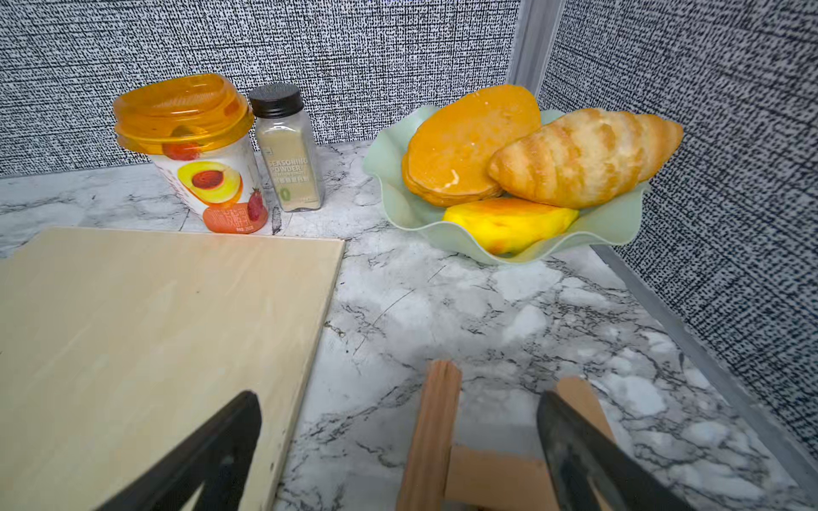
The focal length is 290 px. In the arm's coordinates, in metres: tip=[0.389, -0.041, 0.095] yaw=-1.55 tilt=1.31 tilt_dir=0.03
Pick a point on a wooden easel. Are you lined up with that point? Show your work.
Wooden easel: at (495, 481)
Where the gripper would land if lowered vertically: (403, 462)
Offset right in the picture ≈ 0.042 m
Offset up in the picture ≈ -0.006 m
Picture right, in the arm's axes = (cos(yaw), sin(yaw)) = (cos(-1.55), sin(-1.55)) = (0.021, -1.000)
Picture up, in the arm's axes = (-sin(yaw), cos(yaw)) = (1.000, 0.021)
Move = offset right · picture right + offset up · picture up = 0.042 · (0.021, -1.000) + (-0.006) · (1.000, 0.021) = (-0.005, -0.042) m
New position = tip + move = (0.389, -0.041) + (-0.005, -0.042) = (0.384, -0.083) m
Length of the move = √((-0.005)² + (-0.042)²) = 0.042 m
Lined up (within 0.02 m)? 0.042 ≥ 0.02, so no
